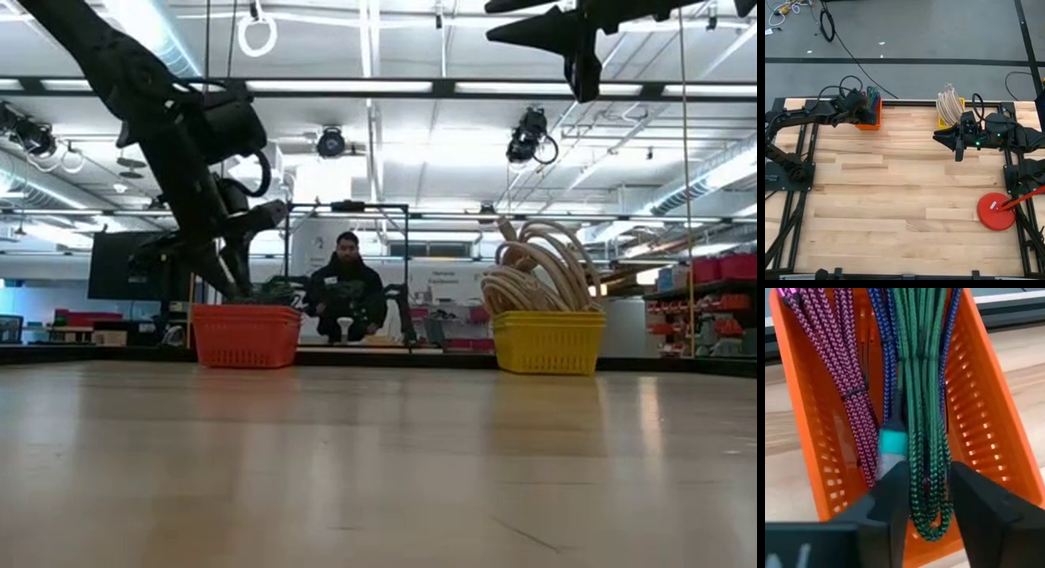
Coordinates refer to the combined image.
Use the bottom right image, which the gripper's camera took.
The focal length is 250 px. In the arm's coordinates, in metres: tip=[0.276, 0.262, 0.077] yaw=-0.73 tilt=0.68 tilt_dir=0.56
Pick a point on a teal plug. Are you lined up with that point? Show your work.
Teal plug: pixel (892, 444)
Spot straight below the gripper: (932, 474)
Offset right in the image ≈ -0.016 m
Offset up in the image ≈ 0.014 m
Image right, in the arm's axes = (cos(yaw), sin(yaw)) = (cos(-0.73), sin(-0.73)) = (0.745, -0.667)
Image up, in the arm's axes = (-sin(yaw), cos(yaw)) = (0.667, 0.745)
Move = offset right × image right + offset up × image up = -0.016 × (0.745, -0.667) + 0.014 × (0.667, 0.745) = (-0.003, 0.021) m
New position = tip + move = (0.276, 0.262) + (-0.003, 0.021) = (0.273, 0.283) m
Distance to move = √((-0.003)² + 0.021²) = 0.021 m
Lined up (within 0.02 m)? 0.021 ≥ 0.02, so no
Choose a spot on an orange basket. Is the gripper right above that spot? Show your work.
Orange basket: pixel (999, 444)
Spot straight below the gripper: (932, 474)
Offset right in the image ≈ 0.054 m
Offset up in the image ≈ 0.024 m
Image right, in the arm's axes = (cos(yaw), sin(yaw)) = (cos(-0.73), sin(-0.73)) = (0.745, -0.667)
Image up, in the arm's axes = (-sin(yaw), cos(yaw)) = (0.667, 0.745)
Move = offset right × image right + offset up × image up = 0.054 × (0.745, -0.667) + 0.024 × (0.667, 0.745) = (0.056, -0.018) m
New position = tip + move = (0.276, 0.262) + (0.056, -0.018) = (0.332, 0.244) m
Distance to move = √(0.056² + (-0.018)²) = 0.059 m
Lined up (within 0.02 m)? 0.059 ≥ 0.02, so no
